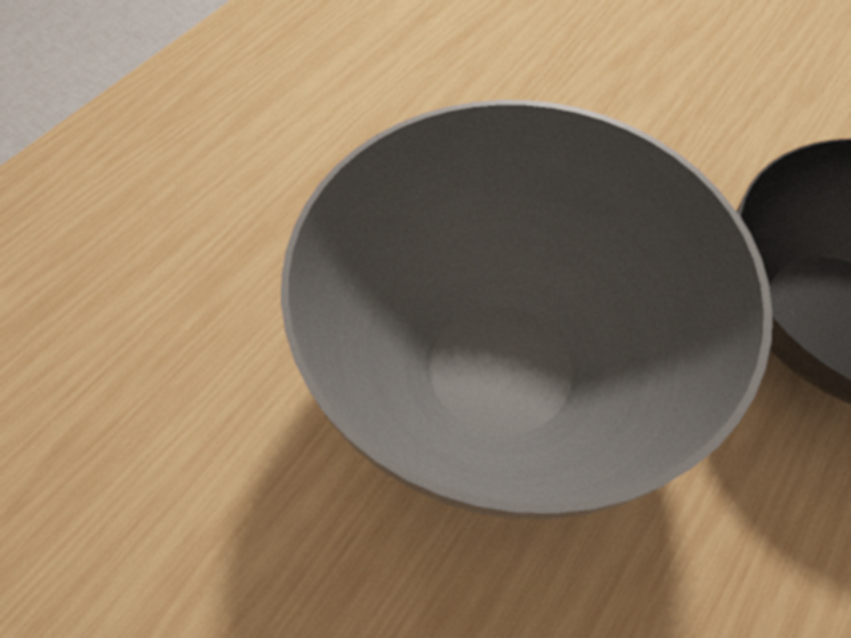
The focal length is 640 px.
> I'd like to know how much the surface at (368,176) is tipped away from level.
roughly 79 degrees
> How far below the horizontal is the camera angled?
roughly 60 degrees
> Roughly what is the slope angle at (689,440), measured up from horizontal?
roughly 74 degrees
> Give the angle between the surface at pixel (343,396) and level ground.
roughly 63 degrees
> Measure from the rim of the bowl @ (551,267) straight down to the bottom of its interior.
roughly 9.4 centimetres
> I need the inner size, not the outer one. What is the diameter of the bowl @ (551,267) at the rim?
roughly 19.0 centimetres
